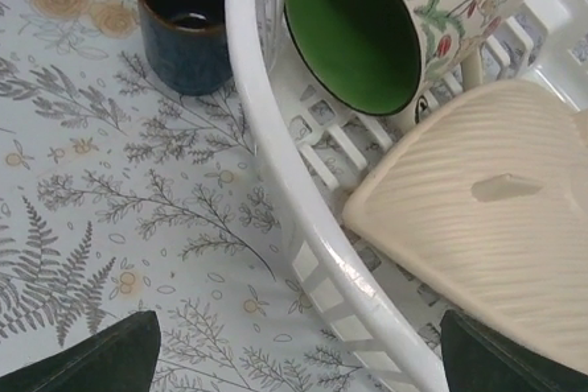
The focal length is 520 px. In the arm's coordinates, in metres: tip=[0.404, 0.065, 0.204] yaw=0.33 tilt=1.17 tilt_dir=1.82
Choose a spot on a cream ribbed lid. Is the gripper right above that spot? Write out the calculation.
Cream ribbed lid: at (514, 238)
Going straight down, the gripper lands at: (245, 371)
Gap right in the image ≈ 0.136 m
Gap up in the image ≈ 0.067 m
Image right, in the arm's axes = (cos(yaw), sin(yaw)) = (cos(0.33), sin(0.33)) = (0.946, 0.324)
Image up, in the arm's axes = (-sin(yaw), cos(yaw)) = (-0.324, 0.946)
Move = gap right × image right + gap up × image up = 0.136 × (0.946, 0.324) + 0.067 × (-0.324, 0.946) = (0.107, 0.107) m
Goal = tip + move = (0.404, 0.065) + (0.107, 0.107) = (0.511, 0.172) m
Length of the move = √(0.107² + 0.107²) = 0.151 m
Lined up (within 0.02 m)? 0.151 ≥ 0.02, so no
